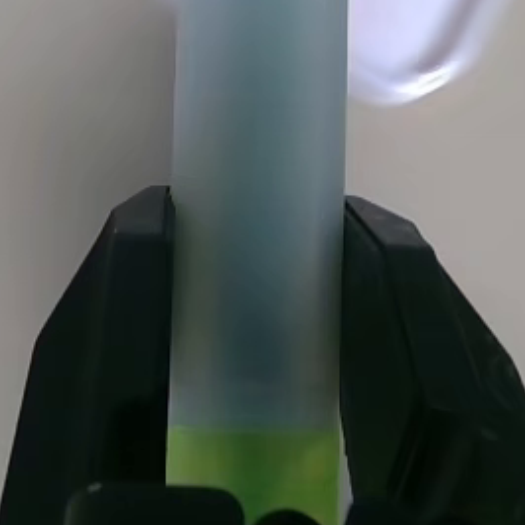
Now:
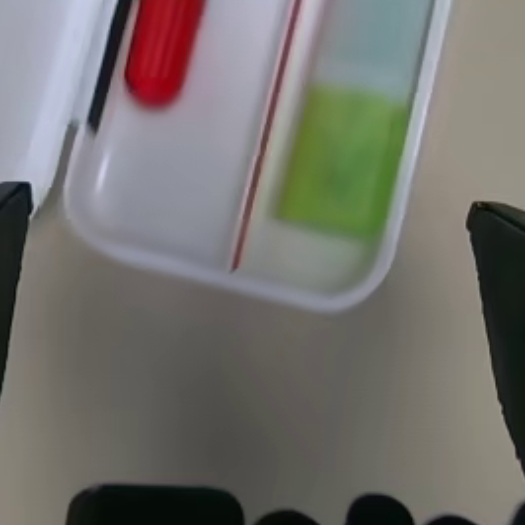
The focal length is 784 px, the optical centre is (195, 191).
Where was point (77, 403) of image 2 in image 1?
[98, 137]
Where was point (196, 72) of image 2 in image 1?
out of view
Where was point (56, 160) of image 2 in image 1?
out of view
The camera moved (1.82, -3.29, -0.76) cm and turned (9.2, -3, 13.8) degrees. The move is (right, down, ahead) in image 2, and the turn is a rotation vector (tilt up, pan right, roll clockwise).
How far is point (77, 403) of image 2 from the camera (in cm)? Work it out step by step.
In image 1: (98, 137)
Lens distortion: small
With the camera's turn undone = (98, 137) rotated by (-9.2, 3, -13.8) degrees = (144, 282)
Disparity in y = 282 - 403 = -121 px
Pixels from centre = 282 - 191 = 91 px
Depth = (focal length * move down - pixels from centre * move ahead) / disparity = (784 * (-3.29) - 91 * (-0.76)) / (-121) = (-2579.36 - (-69.16)) / (-121) = -2510.2 / (-121) = 20.7 cm
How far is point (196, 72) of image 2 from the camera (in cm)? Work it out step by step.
In image 1: out of view, so can't triangulate
Depth by eye ≈ 21.2 cm
